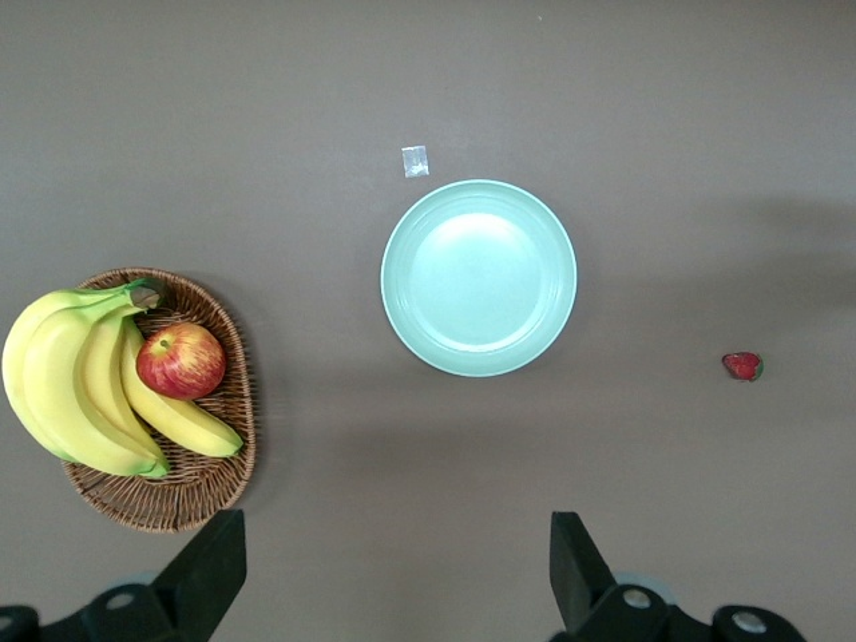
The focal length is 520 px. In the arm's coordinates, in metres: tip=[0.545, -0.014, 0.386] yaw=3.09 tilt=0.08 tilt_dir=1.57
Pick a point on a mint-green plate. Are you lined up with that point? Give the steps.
Mint-green plate: pixel (479, 277)
Going straight down, the gripper lands at: (421, 327)
Gap right in the picture ≈ 0.061 m
Gap up in the picture ≈ 0.050 m
Picture right, in the arm's axes = (cos(yaw), sin(yaw)) = (cos(3.09), sin(3.09)) = (-0.999, 0.052)
Picture up, in the arm's axes = (-sin(yaw), cos(yaw)) = (-0.052, -0.999)
Move = gap right × picture right + gap up × picture up = 0.061 × (-0.999, 0.052) + 0.050 × (-0.052, -0.999) = (-0.064, -0.047) m
Goal = tip + move = (0.545, -0.014) + (-0.064, -0.047) = (0.481, -0.061) m
Length of the move = √((-0.064)² + (-0.047)²) = 0.079 m
Lined up (within 0.02 m)? 0.079 ≥ 0.02, so no
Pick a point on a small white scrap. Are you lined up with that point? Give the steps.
Small white scrap: pixel (415, 162)
Going straight down, the gripper lands at: (421, 327)
Gap right in the picture ≈ -0.003 m
Gap up in the picture ≈ 0.168 m
Picture right, in the arm's axes = (cos(yaw), sin(yaw)) = (cos(3.09), sin(3.09)) = (-0.999, 0.052)
Picture up, in the arm's axes = (-sin(yaw), cos(yaw)) = (-0.052, -0.999)
Move = gap right × picture right + gap up × picture up = -0.003 × (-0.999, 0.052) + 0.168 × (-0.052, -0.999) = (-0.006, -0.168) m
Goal = tip + move = (0.545, -0.014) + (-0.006, -0.168) = (0.539, -0.182) m
Length of the move = √((-0.006)² + (-0.168)²) = 0.168 m
Lined up (within 0.02 m)? 0.168 ≥ 0.02, so no
